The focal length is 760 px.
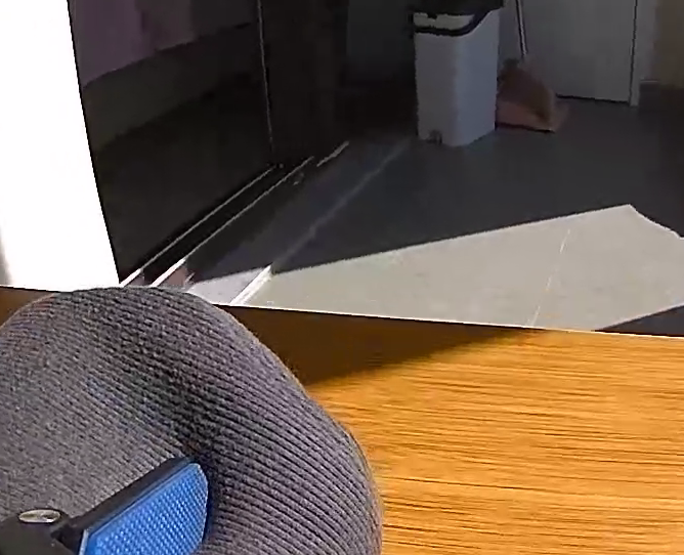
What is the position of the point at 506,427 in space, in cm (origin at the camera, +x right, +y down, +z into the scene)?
(5.4, 5.0, 24.5)

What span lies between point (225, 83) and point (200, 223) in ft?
2.730

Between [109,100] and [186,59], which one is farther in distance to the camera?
[186,59]

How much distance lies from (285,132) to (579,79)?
101.8cm

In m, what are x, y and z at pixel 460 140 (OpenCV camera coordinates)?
(0.305, -0.359, 1.967)

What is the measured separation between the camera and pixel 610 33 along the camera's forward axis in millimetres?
2131

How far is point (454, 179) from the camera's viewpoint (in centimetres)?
178.2

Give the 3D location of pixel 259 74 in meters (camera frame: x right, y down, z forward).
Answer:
(-0.192, -0.454, 1.675)

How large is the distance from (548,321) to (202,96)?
130.7cm

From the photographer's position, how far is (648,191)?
5.428 ft

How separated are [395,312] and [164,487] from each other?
3.930 ft

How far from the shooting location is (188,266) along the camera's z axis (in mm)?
1408

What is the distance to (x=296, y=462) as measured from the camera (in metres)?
0.139

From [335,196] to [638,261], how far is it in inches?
26.95

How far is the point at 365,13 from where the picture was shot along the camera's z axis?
2033mm

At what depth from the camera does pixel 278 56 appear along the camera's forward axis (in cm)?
165.5

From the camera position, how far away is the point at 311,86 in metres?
1.683

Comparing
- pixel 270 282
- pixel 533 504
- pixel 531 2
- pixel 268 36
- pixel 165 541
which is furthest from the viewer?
pixel 531 2

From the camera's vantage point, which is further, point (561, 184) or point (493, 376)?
point (561, 184)

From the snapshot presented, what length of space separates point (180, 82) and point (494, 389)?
1915mm

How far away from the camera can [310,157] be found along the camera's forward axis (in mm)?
1769

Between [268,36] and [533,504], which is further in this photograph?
[268,36]

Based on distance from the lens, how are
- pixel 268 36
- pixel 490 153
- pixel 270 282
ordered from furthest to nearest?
1. pixel 490 153
2. pixel 268 36
3. pixel 270 282
